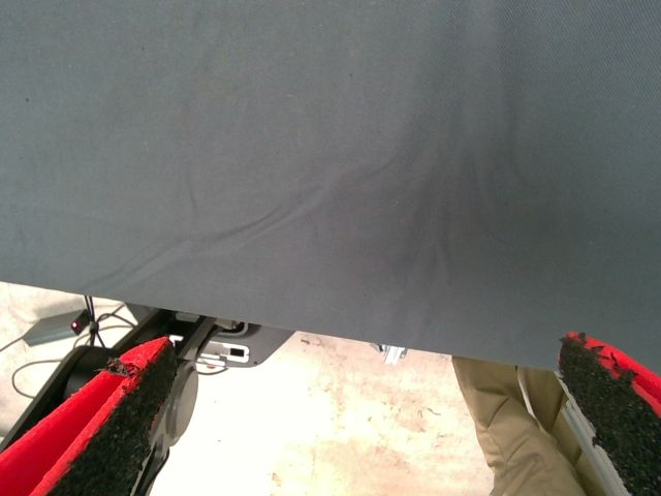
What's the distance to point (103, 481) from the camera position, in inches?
2.7 in
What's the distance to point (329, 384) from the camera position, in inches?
62.8 in
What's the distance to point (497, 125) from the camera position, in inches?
9.1 in
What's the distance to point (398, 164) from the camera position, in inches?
9.6 in
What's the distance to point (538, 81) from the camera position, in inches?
8.6 in
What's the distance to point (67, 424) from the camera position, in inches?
2.7 in
